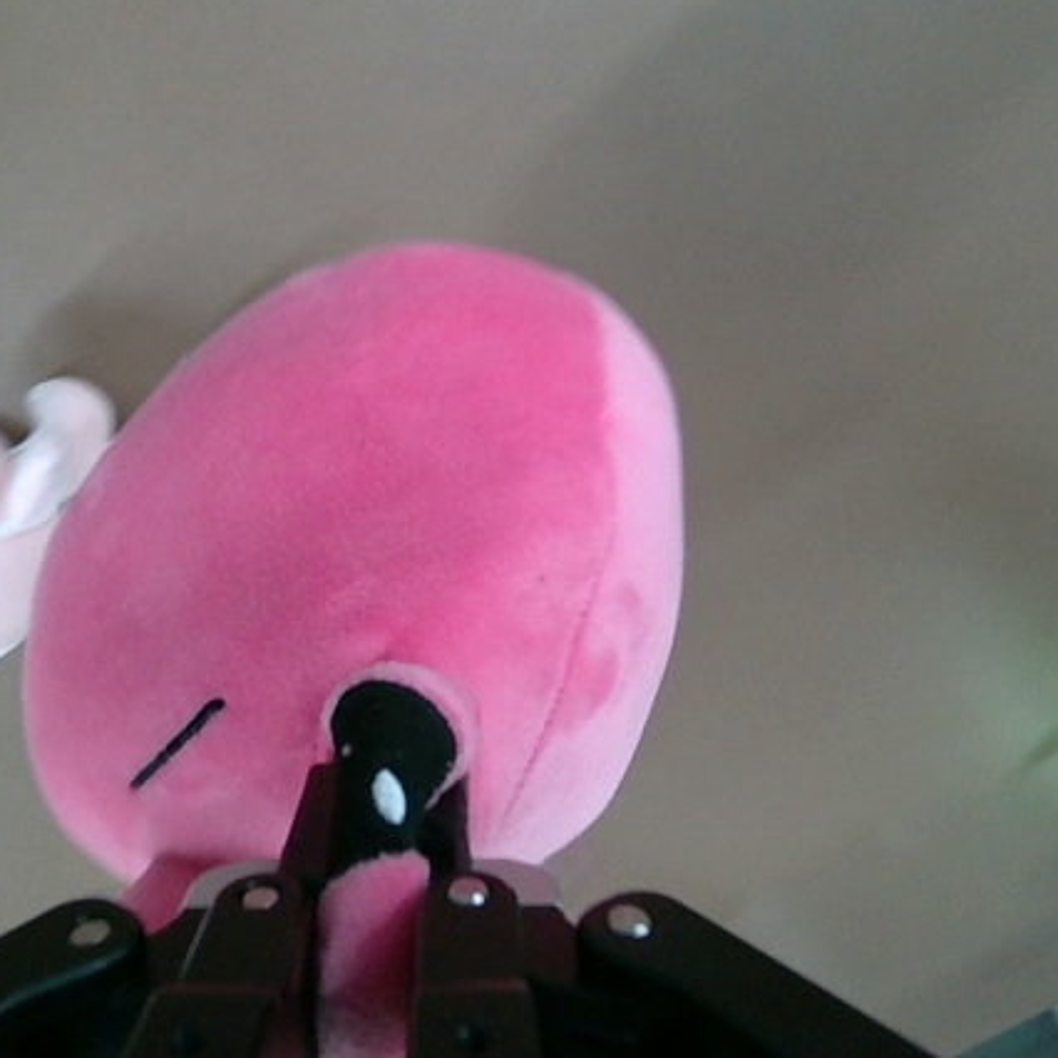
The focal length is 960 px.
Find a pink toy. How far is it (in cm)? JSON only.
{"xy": [403, 480], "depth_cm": 17.0}
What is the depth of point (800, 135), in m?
0.464
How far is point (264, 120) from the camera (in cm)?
45.6
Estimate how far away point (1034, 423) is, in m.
0.523
